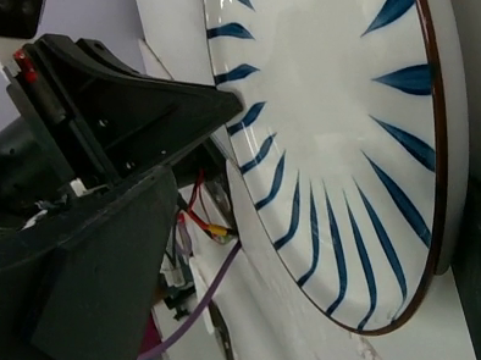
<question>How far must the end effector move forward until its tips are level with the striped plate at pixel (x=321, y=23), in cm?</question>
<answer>roughly 7 centimeters</answer>
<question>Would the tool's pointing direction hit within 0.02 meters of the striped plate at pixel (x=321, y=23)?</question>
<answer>yes</answer>
